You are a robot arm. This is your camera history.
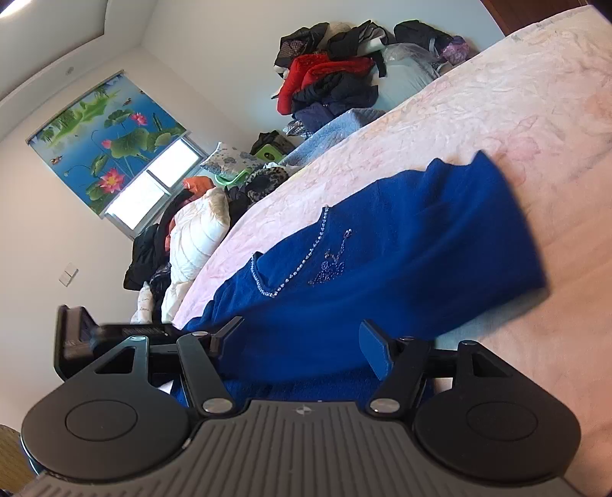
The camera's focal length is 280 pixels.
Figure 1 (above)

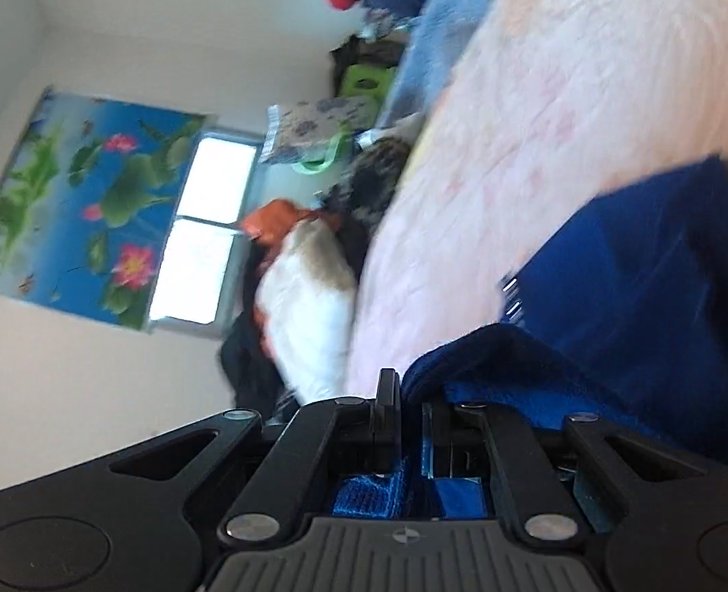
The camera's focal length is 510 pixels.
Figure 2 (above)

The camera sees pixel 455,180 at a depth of 0.5m.
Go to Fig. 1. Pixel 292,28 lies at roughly 1.7m from the camera.
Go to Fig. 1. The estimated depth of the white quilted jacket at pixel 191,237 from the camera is 0.9m.
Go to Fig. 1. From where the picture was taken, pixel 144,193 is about 2.1m away.
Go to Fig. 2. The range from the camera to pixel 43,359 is 2.0m.
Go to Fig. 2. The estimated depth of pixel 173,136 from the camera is 2.5m.
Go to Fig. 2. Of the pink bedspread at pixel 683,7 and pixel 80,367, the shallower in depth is the pink bedspread at pixel 683,7.
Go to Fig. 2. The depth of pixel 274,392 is 1.2m.
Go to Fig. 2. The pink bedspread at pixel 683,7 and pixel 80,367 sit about 2.5m from each other.
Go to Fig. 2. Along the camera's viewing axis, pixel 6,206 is 2.2m out.
